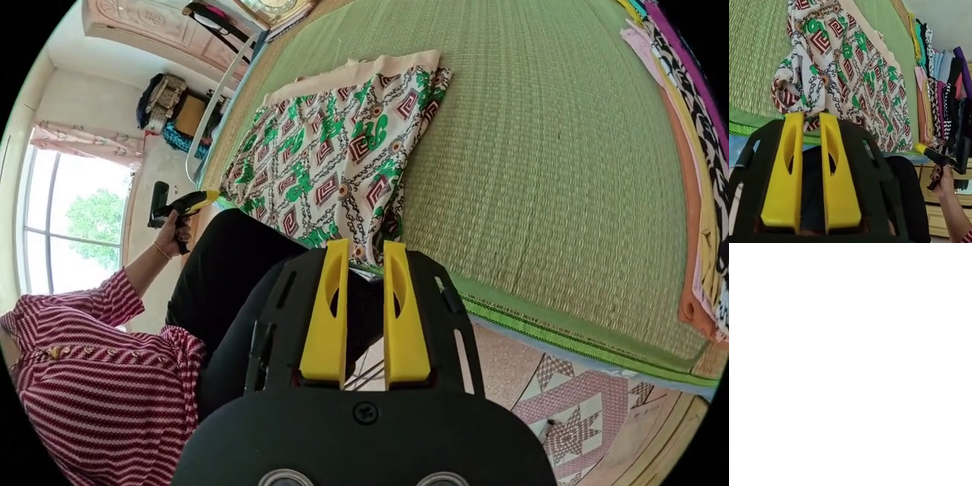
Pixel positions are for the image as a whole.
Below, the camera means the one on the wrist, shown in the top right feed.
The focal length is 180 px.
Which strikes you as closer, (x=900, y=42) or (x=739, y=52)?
(x=739, y=52)

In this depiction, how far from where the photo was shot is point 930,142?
43.44 inches

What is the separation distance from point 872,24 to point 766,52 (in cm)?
52.3

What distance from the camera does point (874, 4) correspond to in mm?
669

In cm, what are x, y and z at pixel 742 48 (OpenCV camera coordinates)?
(-14.1, -9.9, 19.3)

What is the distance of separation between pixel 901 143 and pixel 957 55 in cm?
151.0

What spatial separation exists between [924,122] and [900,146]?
512 mm

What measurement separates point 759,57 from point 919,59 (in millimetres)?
1301

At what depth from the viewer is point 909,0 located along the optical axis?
1222 mm

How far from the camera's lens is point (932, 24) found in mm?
1444

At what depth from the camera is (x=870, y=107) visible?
48.8cm

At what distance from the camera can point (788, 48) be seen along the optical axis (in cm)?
26.4

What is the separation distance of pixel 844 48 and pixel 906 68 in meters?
0.72

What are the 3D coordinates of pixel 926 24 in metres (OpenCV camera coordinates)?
(0.681, -0.811, 1.325)

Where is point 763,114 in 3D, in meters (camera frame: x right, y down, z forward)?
(-0.116, -0.009, 0.215)

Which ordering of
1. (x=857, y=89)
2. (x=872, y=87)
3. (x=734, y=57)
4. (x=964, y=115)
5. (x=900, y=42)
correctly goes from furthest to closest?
(x=964, y=115), (x=900, y=42), (x=872, y=87), (x=857, y=89), (x=734, y=57)

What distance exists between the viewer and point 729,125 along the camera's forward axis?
0.17 metres

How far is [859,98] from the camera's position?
425mm

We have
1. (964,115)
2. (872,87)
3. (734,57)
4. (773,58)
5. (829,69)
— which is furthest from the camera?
(964,115)

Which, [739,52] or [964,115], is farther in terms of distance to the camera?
[964,115]

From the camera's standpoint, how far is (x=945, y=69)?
1.53 metres

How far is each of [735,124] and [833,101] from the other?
179 mm
